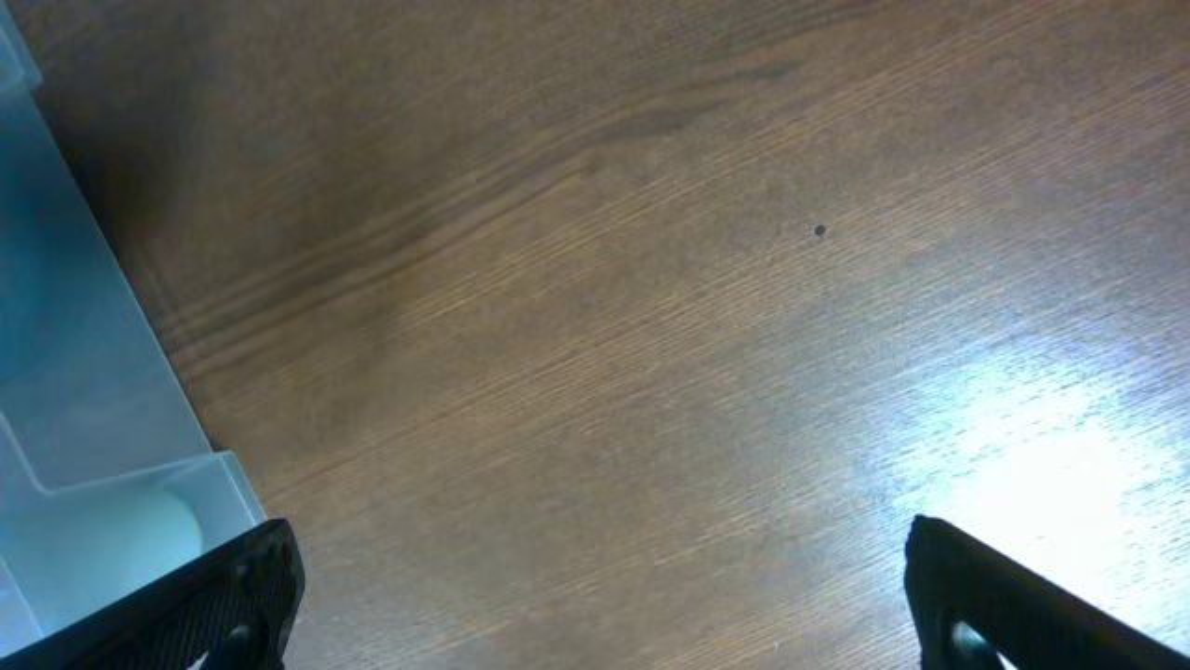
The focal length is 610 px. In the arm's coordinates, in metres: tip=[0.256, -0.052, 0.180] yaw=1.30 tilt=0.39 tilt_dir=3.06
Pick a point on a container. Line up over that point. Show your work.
Container: pixel (125, 499)
Spot straight below the gripper: (623, 389)
Offset right in the image ≈ -0.212 m
Offset up in the image ≈ -0.044 m
Image right, in the arm's axes = (cos(yaw), sin(yaw)) = (cos(1.30), sin(1.30)) = (0.267, 0.964)
Image up, in the arm's axes = (-sin(yaw), cos(yaw)) = (-0.964, 0.267)
Move = offset right × image right + offset up × image up = -0.212 × (0.267, 0.964) + (-0.044) × (-0.964, 0.267) = (-0.014, -0.216) m
Target = tip + move = (0.256, -0.052) + (-0.014, -0.216) = (0.242, -0.268) m
Length of the move = √((-0.014)² + (-0.216)²) = 0.216 m
Lined up to begin with (within 0.02 m)? 0.216 ≥ 0.02, so no
